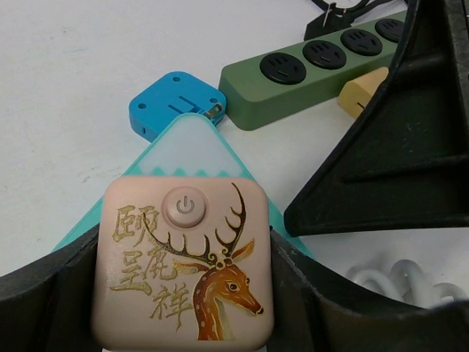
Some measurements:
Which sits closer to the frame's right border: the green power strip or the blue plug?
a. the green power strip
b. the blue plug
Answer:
a
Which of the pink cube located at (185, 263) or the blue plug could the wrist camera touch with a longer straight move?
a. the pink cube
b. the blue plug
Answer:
b
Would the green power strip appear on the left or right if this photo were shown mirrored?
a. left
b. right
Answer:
a
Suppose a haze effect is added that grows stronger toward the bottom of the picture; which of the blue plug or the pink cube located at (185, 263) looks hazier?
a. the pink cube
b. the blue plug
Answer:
a
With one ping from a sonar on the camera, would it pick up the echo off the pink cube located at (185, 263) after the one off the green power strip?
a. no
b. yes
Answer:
a
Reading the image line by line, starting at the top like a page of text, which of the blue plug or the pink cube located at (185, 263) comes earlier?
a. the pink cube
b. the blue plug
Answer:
b
